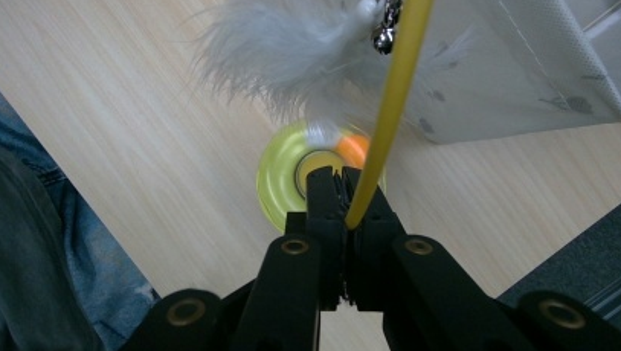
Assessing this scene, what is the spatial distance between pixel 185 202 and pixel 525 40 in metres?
0.295

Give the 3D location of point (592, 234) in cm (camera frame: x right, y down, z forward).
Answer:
(83.1, 17.3, 97.8)

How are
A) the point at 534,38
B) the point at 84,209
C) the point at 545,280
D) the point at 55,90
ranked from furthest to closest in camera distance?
the point at 545,280
the point at 84,209
the point at 55,90
the point at 534,38

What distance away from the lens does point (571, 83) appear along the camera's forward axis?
0.147 meters

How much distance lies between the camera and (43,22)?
0.317 meters

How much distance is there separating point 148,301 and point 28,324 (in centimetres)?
11.0

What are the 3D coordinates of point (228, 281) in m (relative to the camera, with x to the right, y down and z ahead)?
(-0.082, 0.105, 0.328)

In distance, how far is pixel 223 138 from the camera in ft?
1.064

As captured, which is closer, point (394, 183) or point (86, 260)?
point (394, 183)

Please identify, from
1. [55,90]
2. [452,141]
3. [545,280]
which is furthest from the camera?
[545,280]

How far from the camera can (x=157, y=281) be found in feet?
1.070

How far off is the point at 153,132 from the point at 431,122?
0.262 meters

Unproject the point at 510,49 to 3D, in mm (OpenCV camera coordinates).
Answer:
(99, -62, 163)

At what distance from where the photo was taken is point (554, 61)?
147mm

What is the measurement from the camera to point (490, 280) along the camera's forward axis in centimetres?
33.5

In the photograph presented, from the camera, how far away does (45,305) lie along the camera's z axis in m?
0.336

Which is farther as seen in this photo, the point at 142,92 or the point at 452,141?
the point at 142,92

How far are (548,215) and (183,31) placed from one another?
0.407 m

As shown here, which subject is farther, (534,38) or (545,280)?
(545,280)

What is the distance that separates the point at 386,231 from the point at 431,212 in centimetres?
27.3

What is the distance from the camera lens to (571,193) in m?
0.335

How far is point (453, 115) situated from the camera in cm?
25.3
